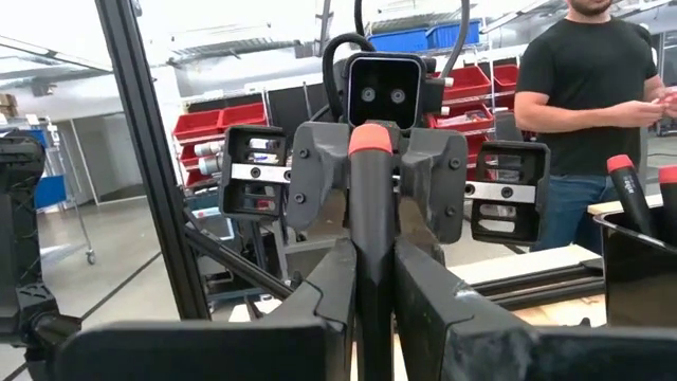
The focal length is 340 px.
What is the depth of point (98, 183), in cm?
474.6
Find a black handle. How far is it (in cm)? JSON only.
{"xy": [369, 238], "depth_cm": 10.2}
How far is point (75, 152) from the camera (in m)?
4.611
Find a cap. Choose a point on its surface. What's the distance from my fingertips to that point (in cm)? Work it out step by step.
Where the fingertips would meet: at (373, 250), depth ≈ 10.9 cm
Cap: at (369, 138), depth ≈ 11.2 cm
Forward = object depth − fingertip depth = 11.2 − 10.9 = 0.3 cm
Right of the fingertips ≈ -0.1 cm
Down from the fingertips ≈ -3.6 cm
Distance = √(forward² + right² + down²) = √(0.3² + (-0.1)² + (-3.6)²) = 3.6 cm
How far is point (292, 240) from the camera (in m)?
2.661
